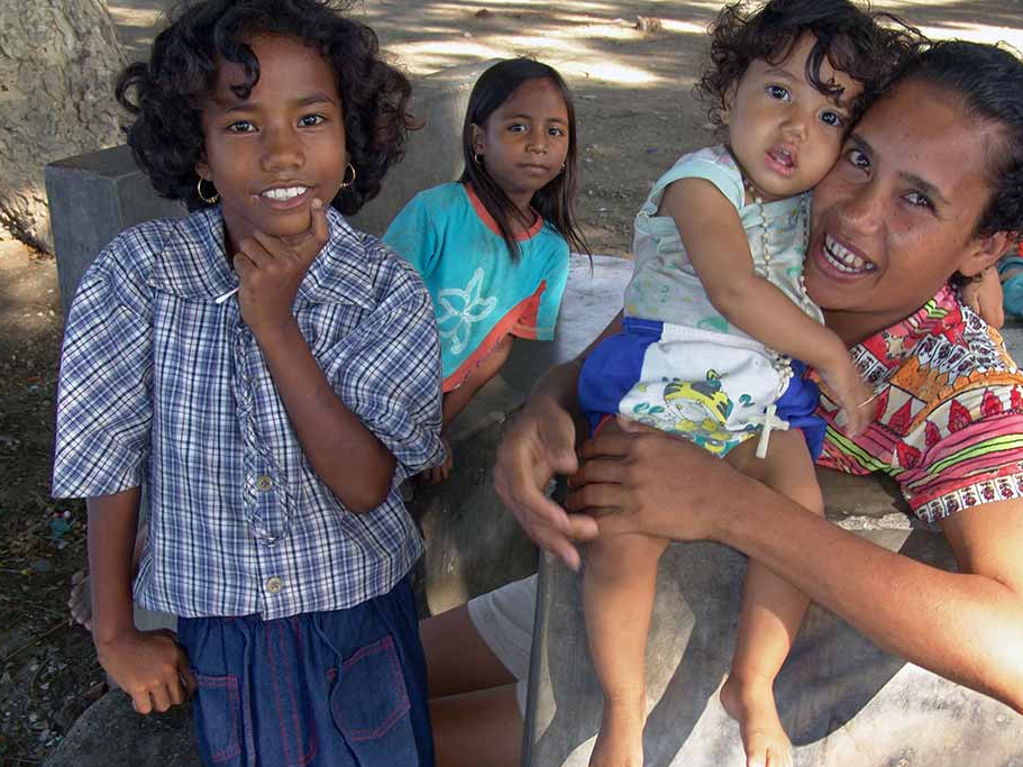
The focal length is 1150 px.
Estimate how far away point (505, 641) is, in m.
2.475
